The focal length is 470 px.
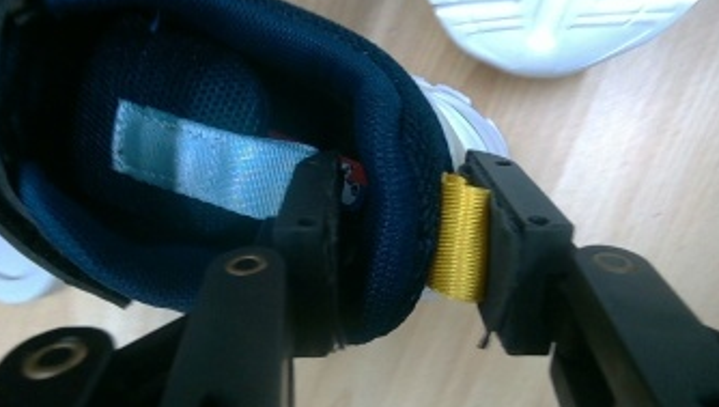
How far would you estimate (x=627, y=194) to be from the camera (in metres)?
0.164

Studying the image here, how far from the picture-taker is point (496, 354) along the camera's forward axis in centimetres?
17.4

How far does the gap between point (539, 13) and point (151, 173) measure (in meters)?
0.114

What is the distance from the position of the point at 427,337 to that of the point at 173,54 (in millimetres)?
131

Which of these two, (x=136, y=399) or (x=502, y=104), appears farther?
(x=502, y=104)

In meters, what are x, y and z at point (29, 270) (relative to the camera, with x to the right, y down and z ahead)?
(-0.134, 0.027, 0.192)

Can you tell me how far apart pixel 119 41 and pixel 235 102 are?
0.088 feet

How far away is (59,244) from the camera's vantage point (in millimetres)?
98

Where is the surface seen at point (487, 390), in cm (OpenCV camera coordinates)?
(4.9, 7.1, 17.5)

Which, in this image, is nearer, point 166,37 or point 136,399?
point 136,399

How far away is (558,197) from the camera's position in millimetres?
168

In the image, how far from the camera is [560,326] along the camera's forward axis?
0.264ft

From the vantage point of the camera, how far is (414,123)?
98mm

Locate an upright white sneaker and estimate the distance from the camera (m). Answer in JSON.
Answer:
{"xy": [184, 147], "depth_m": 0.110}

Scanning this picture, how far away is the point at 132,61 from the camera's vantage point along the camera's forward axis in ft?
0.327

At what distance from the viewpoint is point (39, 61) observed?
0.095 meters

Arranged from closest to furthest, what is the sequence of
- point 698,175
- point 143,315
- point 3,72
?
point 3,72 < point 698,175 < point 143,315
